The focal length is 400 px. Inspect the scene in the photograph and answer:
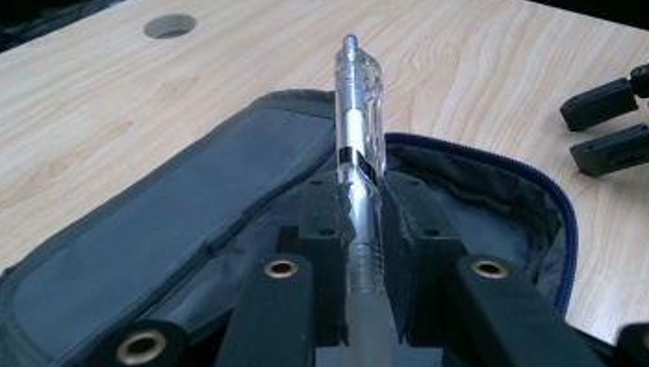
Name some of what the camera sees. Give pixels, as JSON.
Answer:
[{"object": "clear pen", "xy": [355, 136]}]

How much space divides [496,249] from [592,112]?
13.4 centimetres

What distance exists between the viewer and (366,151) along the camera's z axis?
0.387ft

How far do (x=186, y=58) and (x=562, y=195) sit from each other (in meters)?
0.31

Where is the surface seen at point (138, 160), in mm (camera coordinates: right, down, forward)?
(-124, -15, 265)

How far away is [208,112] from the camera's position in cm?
29.8

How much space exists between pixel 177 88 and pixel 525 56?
0.29 metres

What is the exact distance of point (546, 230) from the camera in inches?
7.57

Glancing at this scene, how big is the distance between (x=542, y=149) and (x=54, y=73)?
0.39 metres

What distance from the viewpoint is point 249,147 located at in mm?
229

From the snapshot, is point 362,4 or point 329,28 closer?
point 329,28

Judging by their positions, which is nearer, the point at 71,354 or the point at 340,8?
the point at 71,354

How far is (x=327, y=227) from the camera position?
0.08m

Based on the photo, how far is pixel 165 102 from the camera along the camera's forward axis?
307 millimetres

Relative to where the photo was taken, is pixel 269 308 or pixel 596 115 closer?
pixel 269 308

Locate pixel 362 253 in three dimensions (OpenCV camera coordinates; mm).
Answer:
(9, 16, 94)

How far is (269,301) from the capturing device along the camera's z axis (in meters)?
0.06

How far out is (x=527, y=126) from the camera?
11.13 inches
